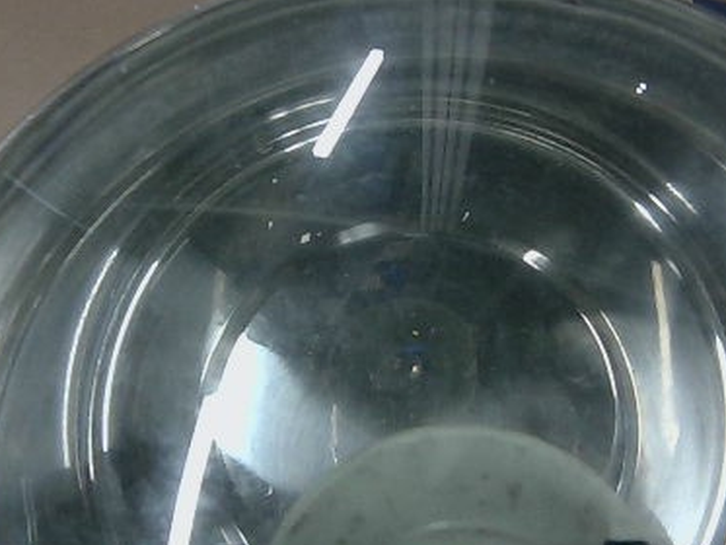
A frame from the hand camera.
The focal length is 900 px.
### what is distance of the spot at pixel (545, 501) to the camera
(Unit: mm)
Estimated at 148 millimeters.

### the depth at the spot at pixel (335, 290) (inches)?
Depth: 11.0 inches.

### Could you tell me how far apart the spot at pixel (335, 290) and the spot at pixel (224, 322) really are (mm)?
It's about 35 millimeters.

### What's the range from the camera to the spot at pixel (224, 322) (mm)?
That's 268 millimeters.

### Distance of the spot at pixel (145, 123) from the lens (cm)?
19.0 centimeters, roughly.

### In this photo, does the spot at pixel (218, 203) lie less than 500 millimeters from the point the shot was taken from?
yes

